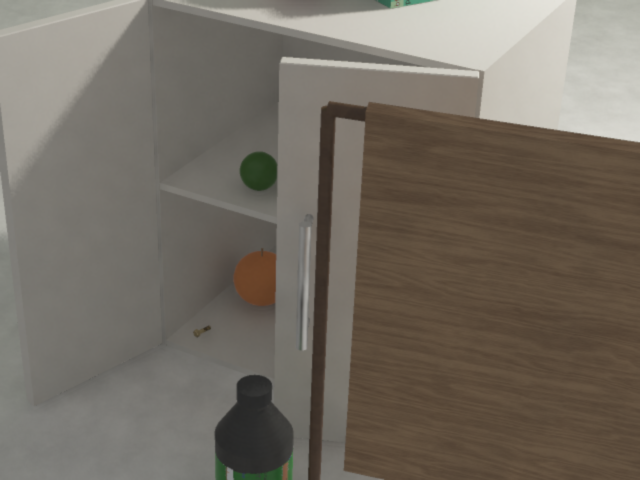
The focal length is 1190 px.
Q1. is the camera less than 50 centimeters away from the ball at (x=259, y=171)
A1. No.

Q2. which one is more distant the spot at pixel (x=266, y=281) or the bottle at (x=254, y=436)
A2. spot at pixel (x=266, y=281)

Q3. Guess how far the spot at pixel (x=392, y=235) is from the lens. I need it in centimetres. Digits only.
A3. 85.7

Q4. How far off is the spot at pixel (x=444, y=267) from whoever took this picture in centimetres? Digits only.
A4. 85.7

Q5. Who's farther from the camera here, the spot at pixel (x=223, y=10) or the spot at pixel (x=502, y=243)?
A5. spot at pixel (x=223, y=10)

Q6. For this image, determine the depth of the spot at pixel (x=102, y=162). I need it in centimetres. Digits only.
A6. 115.9

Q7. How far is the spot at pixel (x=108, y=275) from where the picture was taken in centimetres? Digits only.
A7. 122.3

